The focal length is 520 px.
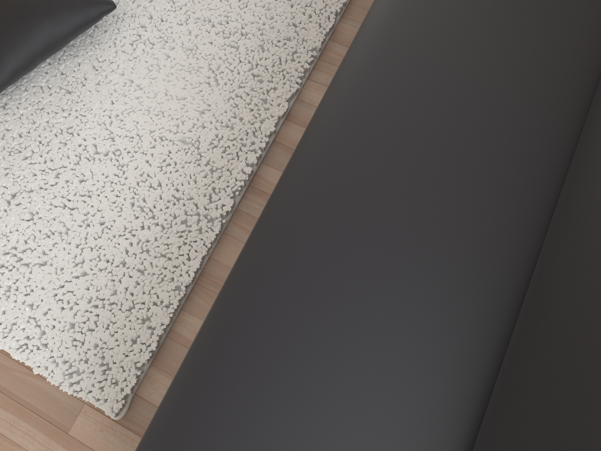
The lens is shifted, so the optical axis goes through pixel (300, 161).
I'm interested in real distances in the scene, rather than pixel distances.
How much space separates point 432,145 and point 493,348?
437 mm

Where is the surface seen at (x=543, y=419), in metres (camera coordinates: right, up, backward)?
(0.39, -0.42, -0.84)

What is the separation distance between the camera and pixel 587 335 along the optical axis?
852 millimetres

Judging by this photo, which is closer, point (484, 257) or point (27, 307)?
point (484, 257)

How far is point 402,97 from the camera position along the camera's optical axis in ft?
3.96

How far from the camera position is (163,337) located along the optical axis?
1.50 metres

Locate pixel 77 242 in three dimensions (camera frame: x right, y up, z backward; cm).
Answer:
(-69, -25, -159)

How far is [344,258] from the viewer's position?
3.55 feet

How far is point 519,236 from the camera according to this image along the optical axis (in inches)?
42.4

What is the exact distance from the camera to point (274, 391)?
3.28ft

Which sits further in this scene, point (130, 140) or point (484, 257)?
point (130, 140)

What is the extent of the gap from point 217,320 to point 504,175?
2.25 feet

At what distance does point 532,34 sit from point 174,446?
1191 millimetres

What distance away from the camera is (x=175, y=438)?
3.24 feet

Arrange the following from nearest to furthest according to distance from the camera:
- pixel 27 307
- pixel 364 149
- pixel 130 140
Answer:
pixel 364 149, pixel 27 307, pixel 130 140

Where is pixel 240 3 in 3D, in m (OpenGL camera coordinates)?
(-0.22, 0.57, -1.87)

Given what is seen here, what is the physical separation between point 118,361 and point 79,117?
0.80 metres

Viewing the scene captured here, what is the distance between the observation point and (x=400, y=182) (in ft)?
3.72

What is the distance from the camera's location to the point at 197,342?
106 cm

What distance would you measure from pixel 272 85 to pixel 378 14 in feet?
1.77

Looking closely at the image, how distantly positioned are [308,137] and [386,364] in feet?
1.68

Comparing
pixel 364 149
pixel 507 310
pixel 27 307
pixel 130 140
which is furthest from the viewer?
pixel 130 140

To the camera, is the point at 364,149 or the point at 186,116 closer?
the point at 364,149
